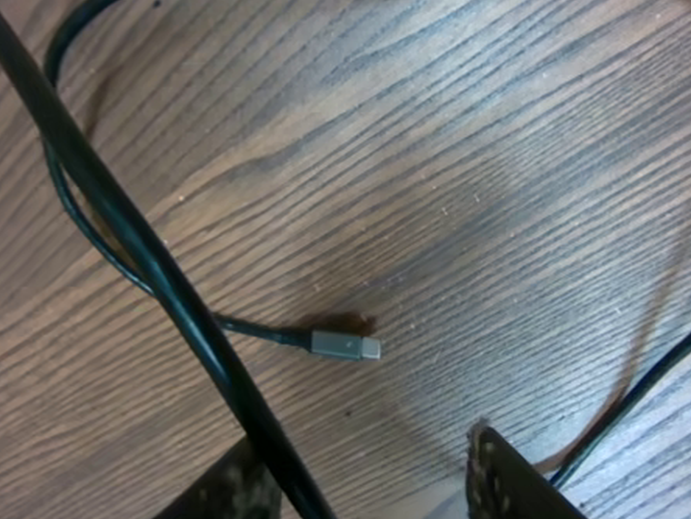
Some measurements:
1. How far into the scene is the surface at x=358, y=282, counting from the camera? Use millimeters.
202 mm
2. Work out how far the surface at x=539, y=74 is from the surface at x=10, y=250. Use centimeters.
22.6 cm
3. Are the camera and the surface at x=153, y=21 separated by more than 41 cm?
no
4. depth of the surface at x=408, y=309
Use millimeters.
200 mm
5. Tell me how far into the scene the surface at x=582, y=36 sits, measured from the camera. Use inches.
6.7 in
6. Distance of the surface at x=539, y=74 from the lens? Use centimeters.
17.5 cm
